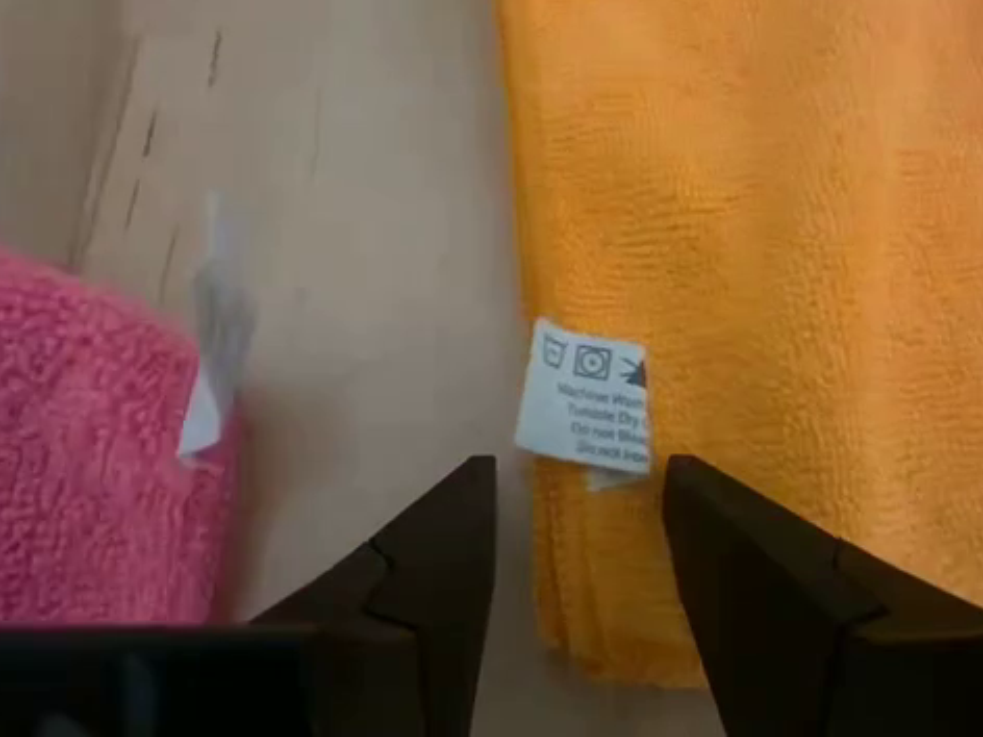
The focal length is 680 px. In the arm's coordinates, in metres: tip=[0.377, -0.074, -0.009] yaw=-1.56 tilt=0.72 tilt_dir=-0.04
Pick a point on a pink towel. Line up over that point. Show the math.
Pink towel: at (11, 423)
Spot straight below the gripper: (596, 482)
Error right in the picture ≈ -0.080 m
Error up in the picture ≈ 0.003 m
Picture right, in the arm's axes = (cos(yaw), sin(yaw)) = (cos(-1.56), sin(-1.56)) = (0.011, -1.000)
Picture up, in the arm's axes = (-sin(yaw), cos(yaw)) = (1.000, 0.011)
Move = error right × picture right + error up × picture up = -0.080 × (0.011, -1.000) + 0.003 × (1.000, 0.011) = (0.002, 0.080) m
New position = tip + move = (0.377, -0.074) + (0.002, 0.080) = (0.379, 0.006) m
Distance to move = √(0.002² + 0.080²) = 0.080 m
Lined up before moving (within 0.02 m)? 0.080 ≥ 0.02, so no
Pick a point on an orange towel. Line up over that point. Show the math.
Orange towel: at (846, 259)
Spot straight below the gripper: (596, 482)
Error right in the picture ≈ 0.045 m
Error up in the picture ≈ 0.040 m
Picture right, in the arm's axes = (cos(yaw), sin(yaw)) = (cos(-1.56), sin(-1.56)) = (0.011, -1.000)
Picture up, in the arm's axes = (-sin(yaw), cos(yaw)) = (1.000, 0.011)
Move = error right × picture right + error up × picture up = 0.045 × (0.011, -1.000) + 0.040 × (1.000, 0.011) = (0.040, -0.045) m
New position = tip + move = (0.377, -0.074) + (0.040, -0.045) = (0.417, -0.119) m
Distance to move = √(0.040² + (-0.045)²) = 0.060 m
Lined up before moving (within 0.02 m)? 0.060 ≥ 0.02, so no
